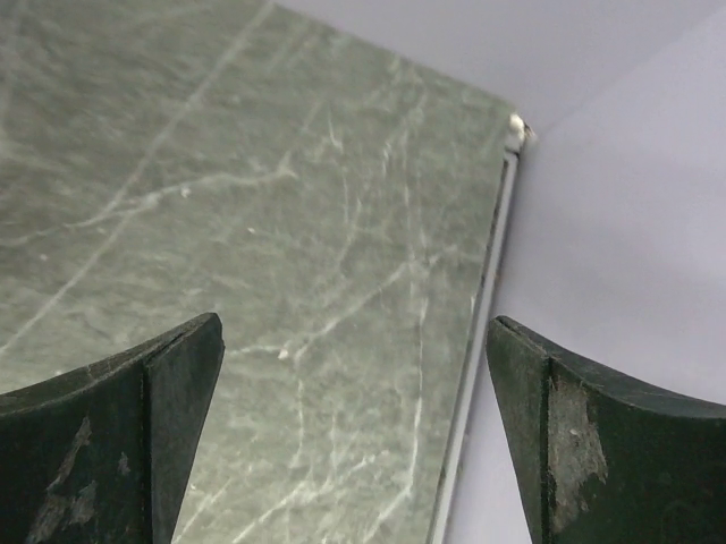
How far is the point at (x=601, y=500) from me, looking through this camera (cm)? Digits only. 7.9
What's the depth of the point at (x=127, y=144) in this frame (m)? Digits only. 0.451
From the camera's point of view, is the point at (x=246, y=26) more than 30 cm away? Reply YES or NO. YES
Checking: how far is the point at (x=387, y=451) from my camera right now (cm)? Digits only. 46.6
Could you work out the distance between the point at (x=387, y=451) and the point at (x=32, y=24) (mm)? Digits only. 568
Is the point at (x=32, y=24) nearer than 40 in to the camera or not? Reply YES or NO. YES
